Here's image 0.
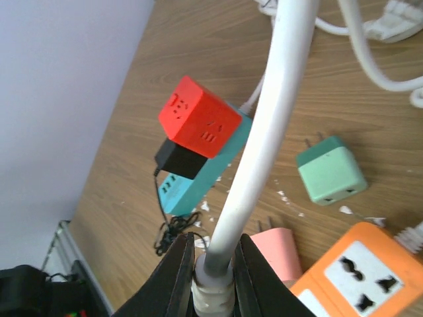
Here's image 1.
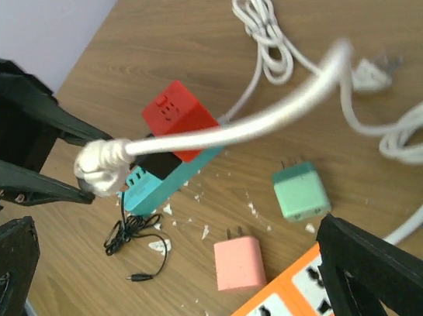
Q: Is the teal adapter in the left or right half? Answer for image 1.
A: right
